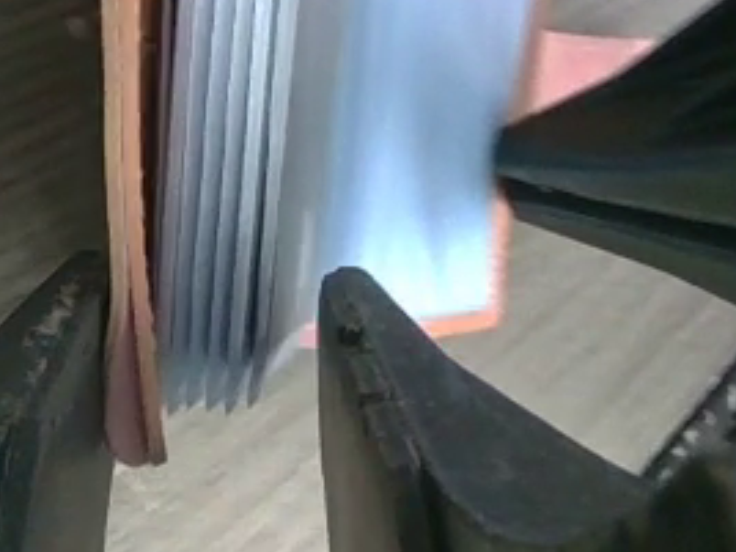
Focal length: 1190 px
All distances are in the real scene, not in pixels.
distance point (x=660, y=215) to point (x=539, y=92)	0.05 meters
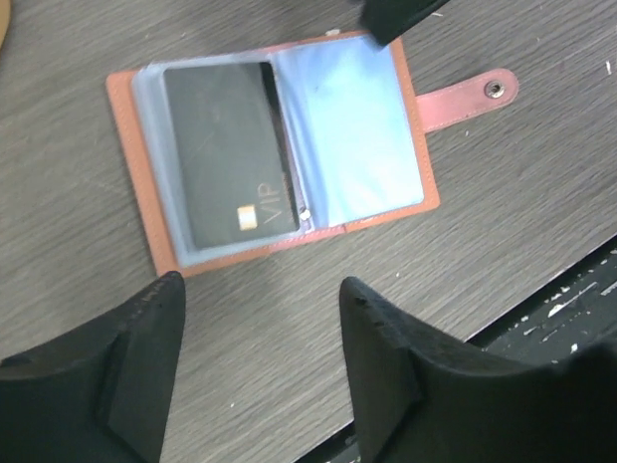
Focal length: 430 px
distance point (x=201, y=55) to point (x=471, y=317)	0.21 meters
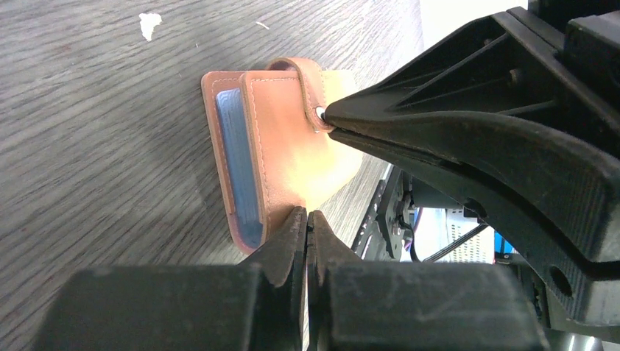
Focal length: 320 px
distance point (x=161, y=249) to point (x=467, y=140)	0.10 meters
